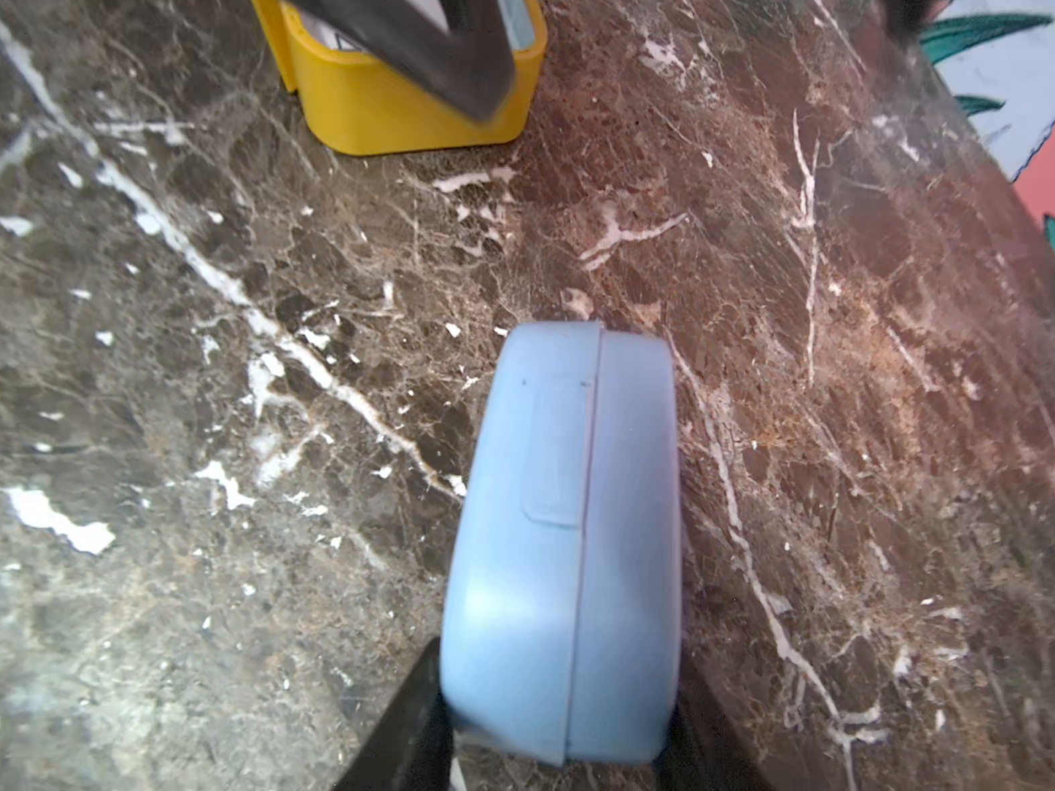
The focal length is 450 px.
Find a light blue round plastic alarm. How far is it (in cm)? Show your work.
Pixel: (566, 544)
Edges: (456, 539), (679, 547)
Apparent size = √((679 − 456)² + (547 − 539)²) = 223 px
Real size ≈ 3.9 cm
Depth = focal length × real size ÷ apparent size = 450 × 3.9 ÷ 223 = 7.9 cm
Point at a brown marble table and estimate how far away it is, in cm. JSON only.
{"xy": [187, 335], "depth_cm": 15.8}
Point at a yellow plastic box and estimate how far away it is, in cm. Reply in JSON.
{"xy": [412, 116], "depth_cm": 18.1}
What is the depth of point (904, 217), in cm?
29.6
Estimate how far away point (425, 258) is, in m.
0.191
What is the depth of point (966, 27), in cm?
35.2
